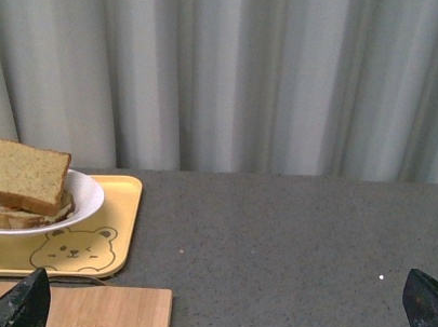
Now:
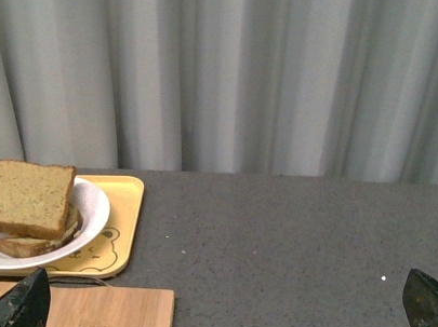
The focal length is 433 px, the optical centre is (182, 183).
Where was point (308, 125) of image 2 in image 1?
[306, 124]
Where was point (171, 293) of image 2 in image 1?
[169, 292]
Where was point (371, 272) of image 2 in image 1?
[369, 271]
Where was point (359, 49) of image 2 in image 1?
[357, 48]
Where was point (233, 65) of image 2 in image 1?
[230, 64]
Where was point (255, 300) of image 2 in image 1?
[253, 299]
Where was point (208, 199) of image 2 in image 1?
[206, 198]
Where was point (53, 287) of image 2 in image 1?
[52, 287]
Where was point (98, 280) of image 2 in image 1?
[96, 279]
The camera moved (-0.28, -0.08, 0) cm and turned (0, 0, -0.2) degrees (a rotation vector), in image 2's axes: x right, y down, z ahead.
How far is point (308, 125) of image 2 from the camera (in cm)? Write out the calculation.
In image 1: (306, 124)
Lens distortion: small
Corrected for the turn = (306, 124) rotated by (0, 0, 0.2) degrees = (306, 124)
Disparity in x = 306 - 308 = -2 px, too small to triangulate
Depth ≈ 67.8 cm
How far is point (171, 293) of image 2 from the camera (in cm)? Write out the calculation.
In image 1: (169, 292)
Lens distortion: small
Corrected for the turn = (169, 292) rotated by (0, 0, 0.2) degrees = (169, 292)
Disparity in x = 169 - 171 = -2 px, too small to triangulate
Depth ≈ 45.7 cm
